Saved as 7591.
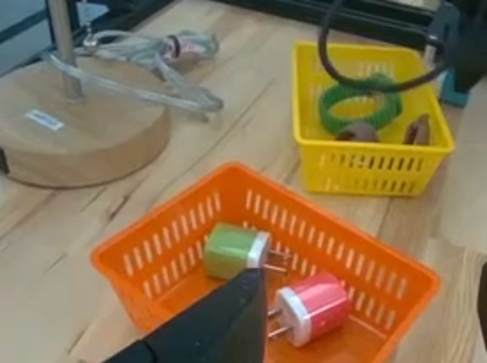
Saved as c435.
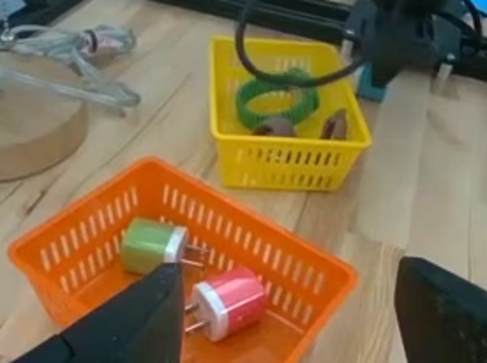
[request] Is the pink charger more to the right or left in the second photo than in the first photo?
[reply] Left.
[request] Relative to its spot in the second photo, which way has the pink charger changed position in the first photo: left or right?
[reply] Right.
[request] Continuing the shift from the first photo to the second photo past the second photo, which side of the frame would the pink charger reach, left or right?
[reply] Left.
